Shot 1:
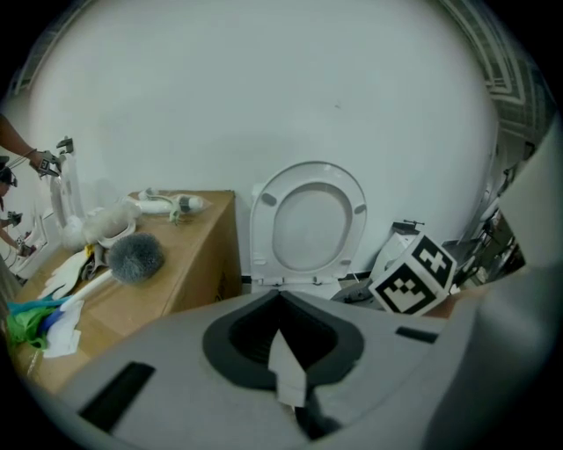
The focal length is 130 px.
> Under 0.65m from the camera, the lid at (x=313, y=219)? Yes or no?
Yes
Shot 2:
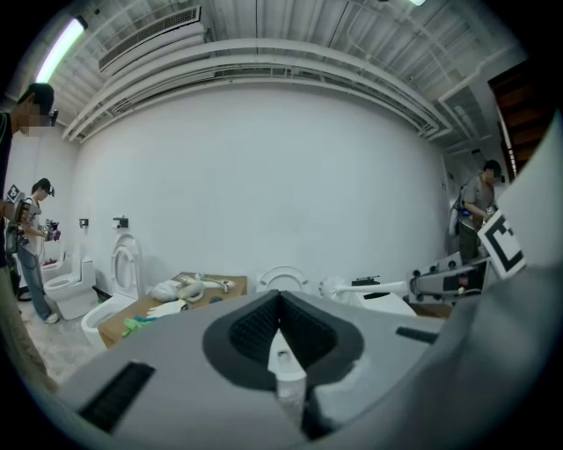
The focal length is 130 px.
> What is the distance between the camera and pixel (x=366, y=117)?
1.126m
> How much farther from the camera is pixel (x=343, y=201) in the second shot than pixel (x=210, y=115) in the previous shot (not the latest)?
0.715m
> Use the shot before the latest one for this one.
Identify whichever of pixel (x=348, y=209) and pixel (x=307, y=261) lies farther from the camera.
Pixel (x=307, y=261)
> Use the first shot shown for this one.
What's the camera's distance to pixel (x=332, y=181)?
0.321m
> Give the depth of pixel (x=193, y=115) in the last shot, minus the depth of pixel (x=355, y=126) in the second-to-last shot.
0.523m
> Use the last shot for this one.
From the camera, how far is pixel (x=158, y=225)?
0.941m
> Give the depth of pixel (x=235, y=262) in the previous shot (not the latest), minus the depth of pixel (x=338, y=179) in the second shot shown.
-0.478m
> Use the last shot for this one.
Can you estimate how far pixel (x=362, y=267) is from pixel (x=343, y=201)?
0.659m
